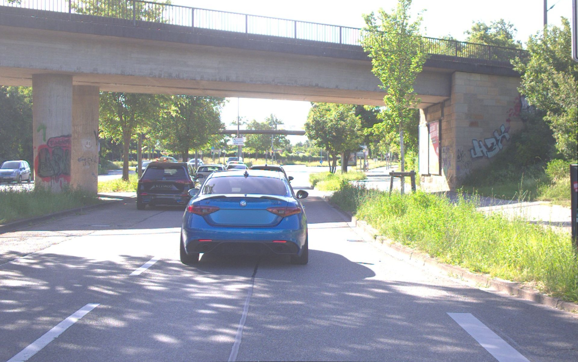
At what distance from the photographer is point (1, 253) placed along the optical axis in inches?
646

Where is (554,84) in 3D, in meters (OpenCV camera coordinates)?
(11.26, -3.88, 43.47)

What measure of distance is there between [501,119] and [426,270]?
114ft

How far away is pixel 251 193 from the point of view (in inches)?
557

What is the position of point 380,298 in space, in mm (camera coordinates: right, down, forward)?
(1060, 1369, 11733)

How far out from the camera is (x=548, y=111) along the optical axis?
46.4 m

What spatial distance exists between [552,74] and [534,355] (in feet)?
123

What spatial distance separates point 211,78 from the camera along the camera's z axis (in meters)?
38.6

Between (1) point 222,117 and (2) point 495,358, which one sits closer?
(2) point 495,358

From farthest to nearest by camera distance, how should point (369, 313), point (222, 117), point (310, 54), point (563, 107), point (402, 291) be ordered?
point (222, 117)
point (563, 107)
point (310, 54)
point (402, 291)
point (369, 313)

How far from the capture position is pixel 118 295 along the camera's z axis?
11517 mm

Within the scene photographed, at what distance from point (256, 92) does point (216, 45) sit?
8.78m

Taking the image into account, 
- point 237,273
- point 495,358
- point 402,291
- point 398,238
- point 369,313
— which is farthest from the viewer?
point 398,238

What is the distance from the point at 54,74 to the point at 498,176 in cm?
2184

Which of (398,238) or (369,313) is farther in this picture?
(398,238)

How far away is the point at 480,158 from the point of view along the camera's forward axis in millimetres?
47902

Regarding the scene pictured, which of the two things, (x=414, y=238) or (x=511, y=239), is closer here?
(x=511, y=239)

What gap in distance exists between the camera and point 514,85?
163ft

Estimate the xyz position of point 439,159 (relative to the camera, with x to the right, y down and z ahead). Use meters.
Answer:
(8.16, -0.96, 55.34)

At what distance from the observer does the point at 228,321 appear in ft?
32.5

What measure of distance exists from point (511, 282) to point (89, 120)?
30527mm

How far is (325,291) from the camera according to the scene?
12.4 metres

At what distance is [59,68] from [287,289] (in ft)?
77.5
